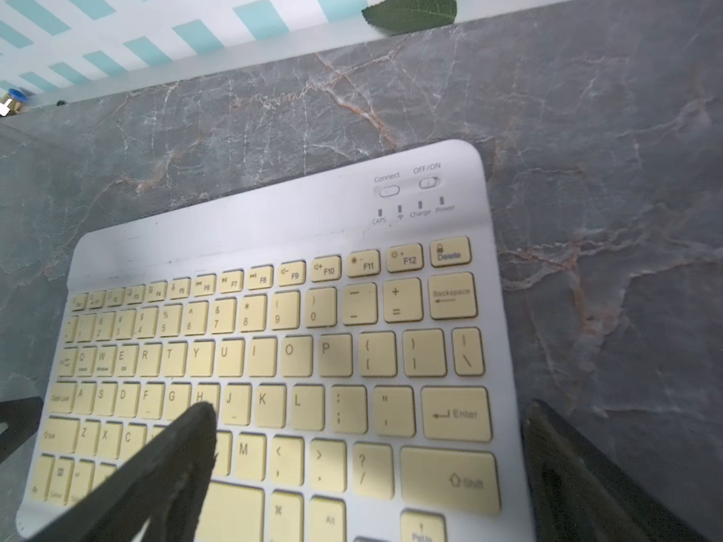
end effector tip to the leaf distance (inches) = 7.6
